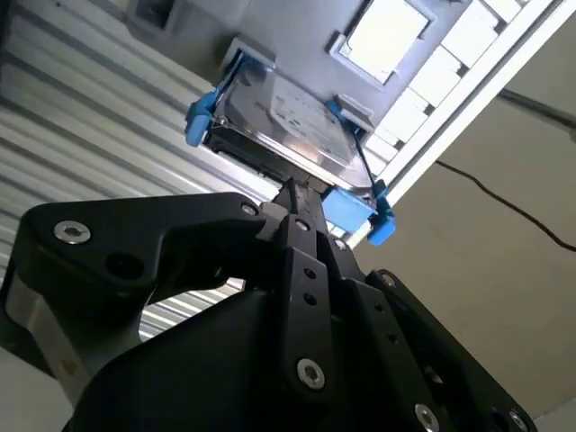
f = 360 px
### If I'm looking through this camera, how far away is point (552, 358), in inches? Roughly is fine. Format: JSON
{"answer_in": 76}

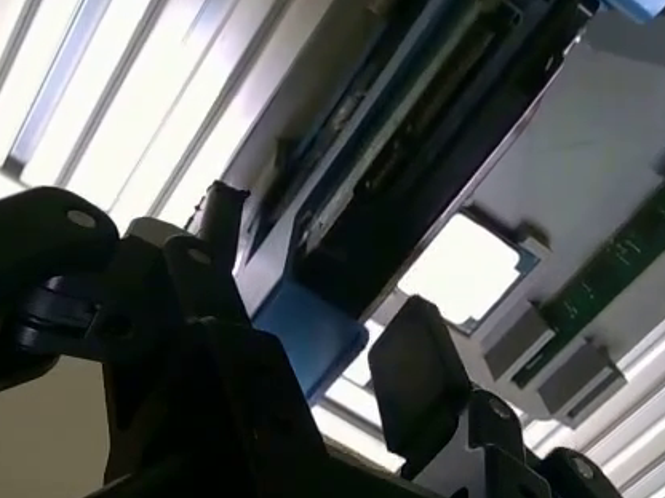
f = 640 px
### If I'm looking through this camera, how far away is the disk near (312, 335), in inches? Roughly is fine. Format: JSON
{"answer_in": 5}

